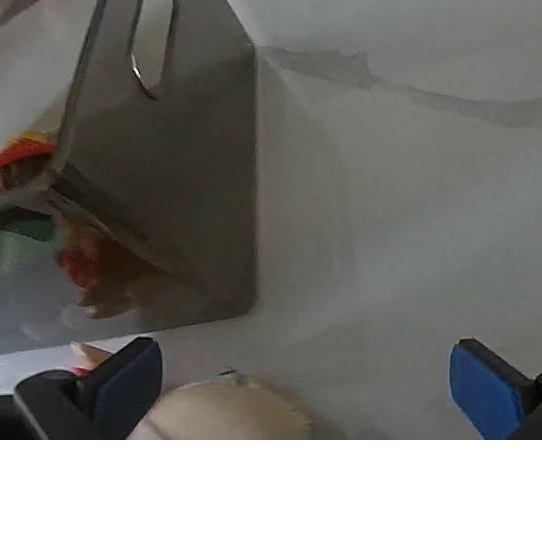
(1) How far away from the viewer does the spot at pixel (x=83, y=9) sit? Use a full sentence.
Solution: The picture puts the spot at pixel (x=83, y=9) at a depth of 16 inches.
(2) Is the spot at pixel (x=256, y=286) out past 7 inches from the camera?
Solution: Yes
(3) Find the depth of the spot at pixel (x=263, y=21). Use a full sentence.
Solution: The picture puts the spot at pixel (x=263, y=21) at a depth of 16 inches.
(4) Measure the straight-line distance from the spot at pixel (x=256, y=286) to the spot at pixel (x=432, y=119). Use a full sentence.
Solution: distance from the spot at pixel (x=256, y=286) to the spot at pixel (x=432, y=119) is roughly 5 inches
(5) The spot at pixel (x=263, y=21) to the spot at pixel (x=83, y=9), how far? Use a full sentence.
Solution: The direct distance between the spot at pixel (x=263, y=21) and the spot at pixel (x=83, y=9) works out to 6 inches.
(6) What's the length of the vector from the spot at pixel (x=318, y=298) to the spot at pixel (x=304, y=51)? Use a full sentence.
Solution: The actual distance between the spot at pixel (x=318, y=298) and the spot at pixel (x=304, y=51) is close to 7 inches.
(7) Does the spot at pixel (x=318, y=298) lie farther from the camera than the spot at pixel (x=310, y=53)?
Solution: No
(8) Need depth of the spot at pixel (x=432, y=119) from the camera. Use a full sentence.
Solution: The spot at pixel (x=432, y=119) appears at a camera distance of 12 inches.
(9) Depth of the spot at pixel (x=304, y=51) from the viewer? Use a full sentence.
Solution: The z-distance from the camera to the spot at pixel (x=304, y=51) is 15 inches.
